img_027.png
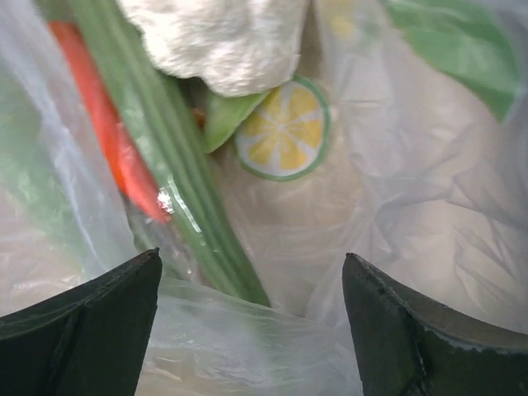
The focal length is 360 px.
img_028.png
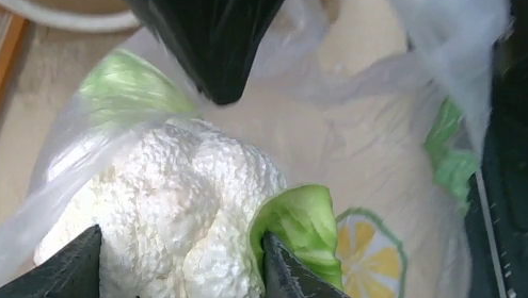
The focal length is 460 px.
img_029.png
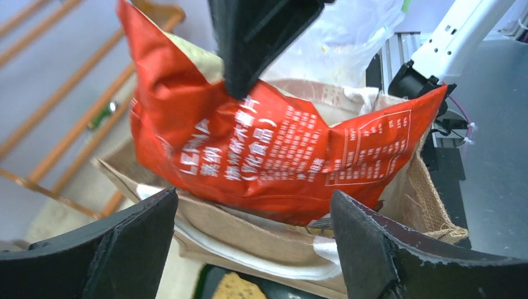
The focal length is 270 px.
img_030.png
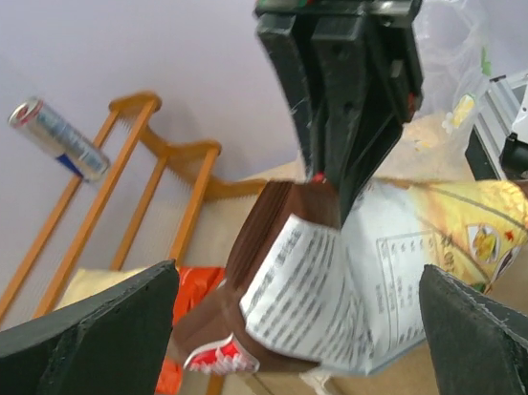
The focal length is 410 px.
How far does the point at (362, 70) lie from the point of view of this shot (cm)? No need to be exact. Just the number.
19
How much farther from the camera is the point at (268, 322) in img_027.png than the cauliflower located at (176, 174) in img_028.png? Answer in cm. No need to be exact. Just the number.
11
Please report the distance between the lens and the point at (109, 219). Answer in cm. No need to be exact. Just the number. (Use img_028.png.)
12
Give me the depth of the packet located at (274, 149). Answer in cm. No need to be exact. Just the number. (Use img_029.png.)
19
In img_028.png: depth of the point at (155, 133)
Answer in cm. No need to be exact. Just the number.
14
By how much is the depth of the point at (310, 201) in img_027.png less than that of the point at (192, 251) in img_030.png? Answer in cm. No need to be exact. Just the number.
69
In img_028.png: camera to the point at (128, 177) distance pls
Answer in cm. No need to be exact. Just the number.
13
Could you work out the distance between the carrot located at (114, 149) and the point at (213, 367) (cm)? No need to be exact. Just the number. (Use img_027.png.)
17
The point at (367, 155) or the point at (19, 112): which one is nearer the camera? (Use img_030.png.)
point at (367, 155)
